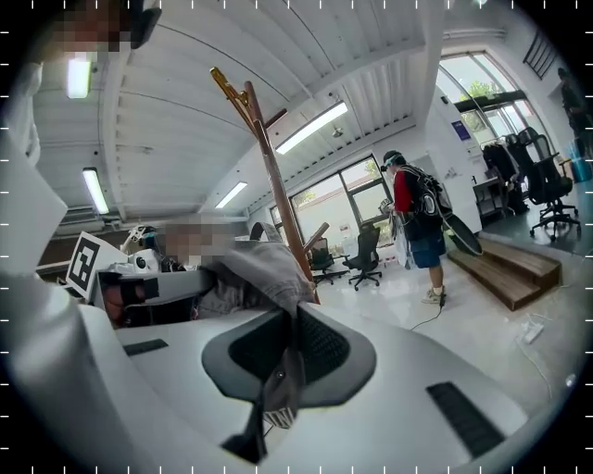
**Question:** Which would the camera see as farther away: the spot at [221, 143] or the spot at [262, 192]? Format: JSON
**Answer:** {"result": "spot at [262, 192]"}

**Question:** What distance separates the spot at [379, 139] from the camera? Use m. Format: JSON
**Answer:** {"result_m": 2.47}

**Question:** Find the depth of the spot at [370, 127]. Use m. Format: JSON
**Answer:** {"result_m": 2.33}

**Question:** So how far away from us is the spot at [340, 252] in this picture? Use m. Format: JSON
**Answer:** {"result_m": 3.62}

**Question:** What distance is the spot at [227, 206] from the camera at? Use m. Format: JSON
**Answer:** {"result_m": 4.07}

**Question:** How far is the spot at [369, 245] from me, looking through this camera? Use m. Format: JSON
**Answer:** {"result_m": 2.09}

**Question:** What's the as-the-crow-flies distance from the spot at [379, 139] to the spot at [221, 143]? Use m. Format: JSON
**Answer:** {"result_m": 3.14}

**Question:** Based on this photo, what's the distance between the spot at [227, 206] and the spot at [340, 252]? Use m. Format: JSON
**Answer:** {"result_m": 3.65}

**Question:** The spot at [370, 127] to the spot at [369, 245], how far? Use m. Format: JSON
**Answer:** {"result_m": 2.50}

